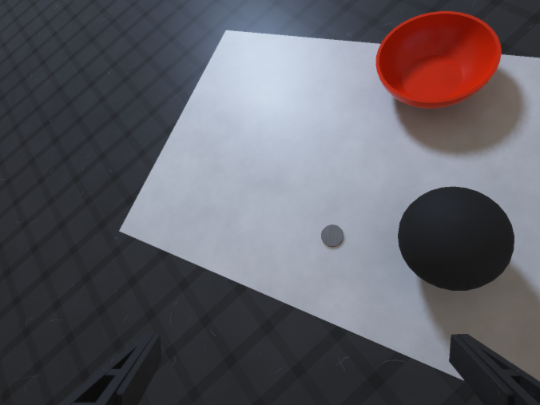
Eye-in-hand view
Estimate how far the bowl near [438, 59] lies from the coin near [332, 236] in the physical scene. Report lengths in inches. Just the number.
8.0
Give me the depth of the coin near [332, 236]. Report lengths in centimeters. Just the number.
30.3
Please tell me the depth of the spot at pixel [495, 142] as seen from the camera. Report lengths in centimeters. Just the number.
29.0
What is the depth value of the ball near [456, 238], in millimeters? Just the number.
208
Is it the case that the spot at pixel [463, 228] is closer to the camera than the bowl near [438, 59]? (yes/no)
yes
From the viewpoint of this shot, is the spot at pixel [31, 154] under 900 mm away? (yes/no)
yes
